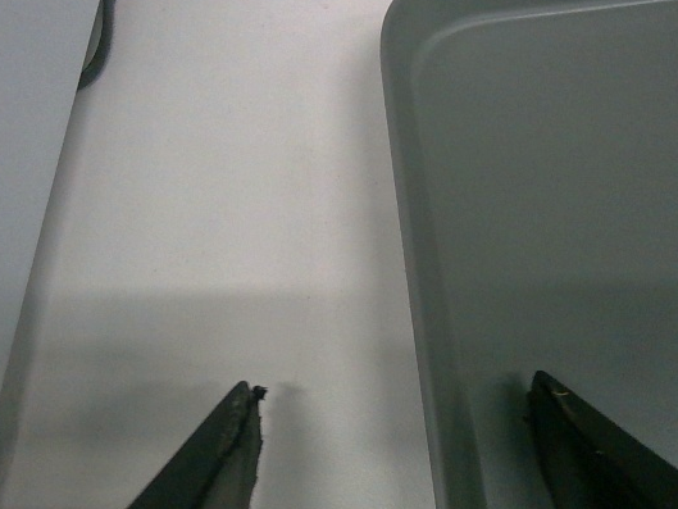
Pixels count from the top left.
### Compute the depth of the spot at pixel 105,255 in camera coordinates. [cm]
13.9 centimeters

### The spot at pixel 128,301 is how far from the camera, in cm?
13.1 centimeters

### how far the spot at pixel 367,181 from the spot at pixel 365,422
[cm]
6.5 centimeters

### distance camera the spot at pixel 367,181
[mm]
141 millimeters

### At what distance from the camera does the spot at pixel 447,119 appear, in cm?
14.3 centimeters

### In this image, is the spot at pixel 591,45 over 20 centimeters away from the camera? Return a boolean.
false

